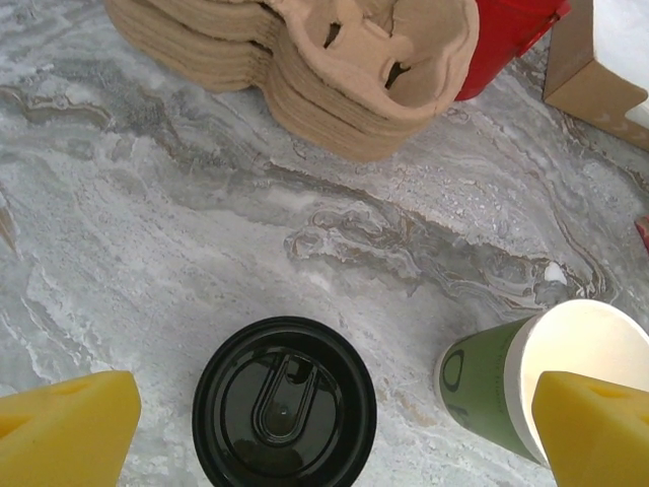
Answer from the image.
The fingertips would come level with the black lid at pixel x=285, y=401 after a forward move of 8.2 centimeters.
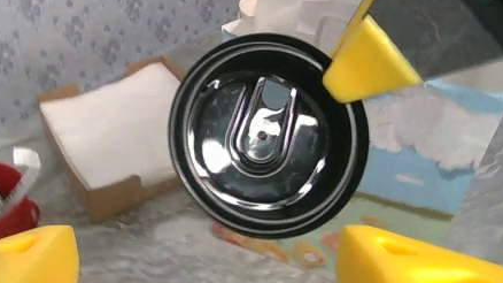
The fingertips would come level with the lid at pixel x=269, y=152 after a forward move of 10.7 centimeters.
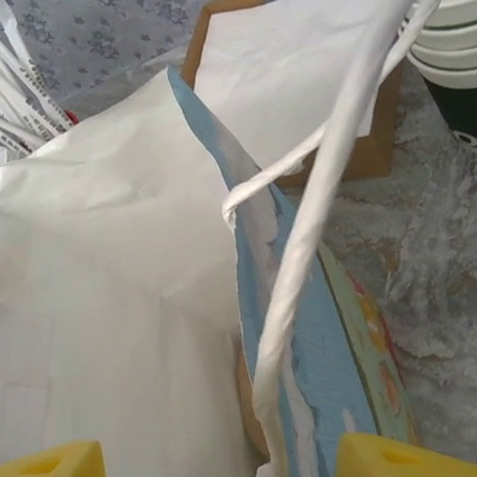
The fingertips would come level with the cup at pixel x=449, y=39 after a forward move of 23.4 centimeters.
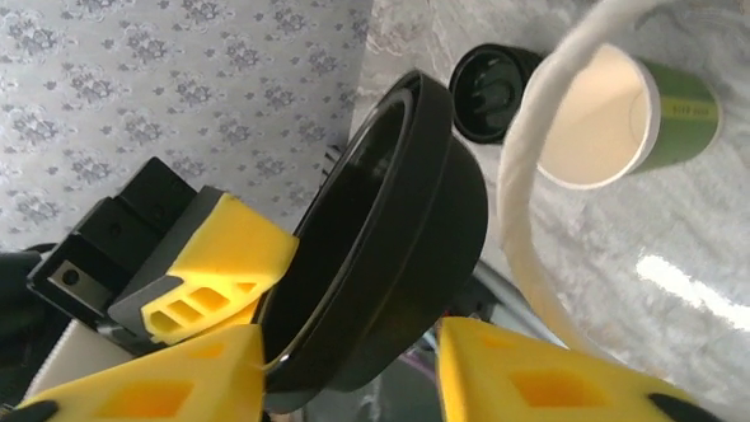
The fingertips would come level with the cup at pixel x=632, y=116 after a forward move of 28.2 centimeters.
